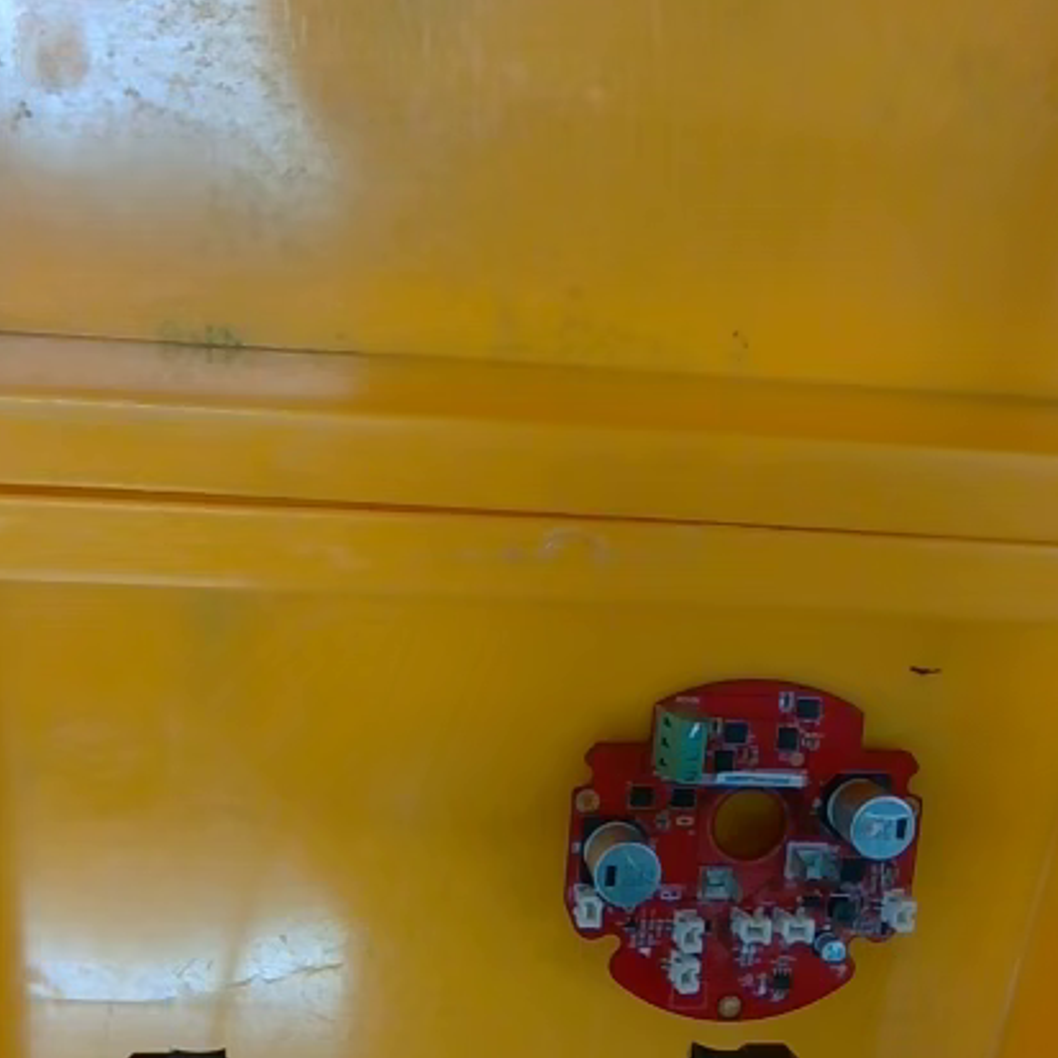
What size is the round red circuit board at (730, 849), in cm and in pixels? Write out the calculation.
Actual size ≈ 9.0 cm
Edges: (571, 841), (913, 859)
Size in the image = √((913 - 571)² + (859 - 841)²) = 342 px
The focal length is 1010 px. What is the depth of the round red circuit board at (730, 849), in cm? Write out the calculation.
Depth = focal length × actual size / size in the image = 1010 × 9.0 / 342 = 26.6 cm
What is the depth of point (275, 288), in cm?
21.8
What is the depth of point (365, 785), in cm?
25.4
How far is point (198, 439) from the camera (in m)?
0.16
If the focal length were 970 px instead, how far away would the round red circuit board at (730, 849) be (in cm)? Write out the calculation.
Depth = focal length × actual size / size in the image = 970 × 9.0 / 342 = 25.5 cm
